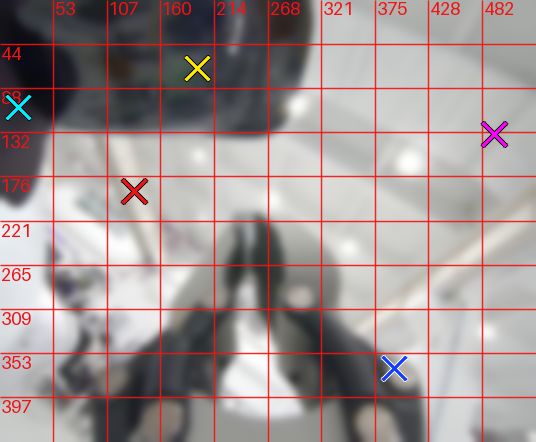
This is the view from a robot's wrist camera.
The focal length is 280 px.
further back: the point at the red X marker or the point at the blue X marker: point at the red X marker
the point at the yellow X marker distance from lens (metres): 0.22
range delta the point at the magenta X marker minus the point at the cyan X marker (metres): 2.14
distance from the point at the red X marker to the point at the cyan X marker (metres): 6.41
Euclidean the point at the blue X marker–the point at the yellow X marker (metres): 0.24
